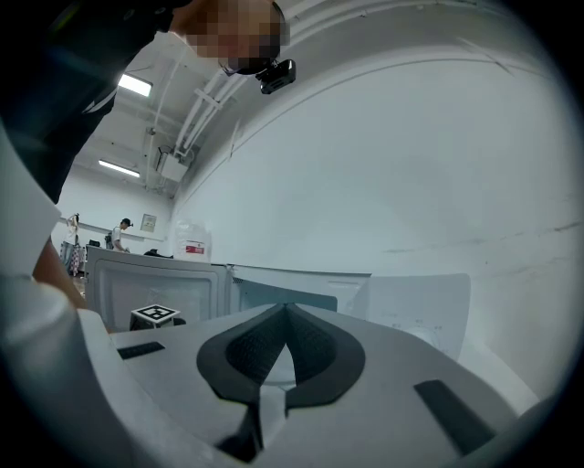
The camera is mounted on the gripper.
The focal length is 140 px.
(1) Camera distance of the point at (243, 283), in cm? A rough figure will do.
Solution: around 35 centimeters
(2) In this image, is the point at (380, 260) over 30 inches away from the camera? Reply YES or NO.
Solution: NO
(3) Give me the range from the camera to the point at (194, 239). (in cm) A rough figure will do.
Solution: around 105 centimeters
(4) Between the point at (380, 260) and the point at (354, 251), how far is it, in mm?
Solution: around 88 millimeters
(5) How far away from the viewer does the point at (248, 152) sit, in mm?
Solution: around 1052 millimeters
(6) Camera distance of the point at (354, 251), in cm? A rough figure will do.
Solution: around 44 centimeters
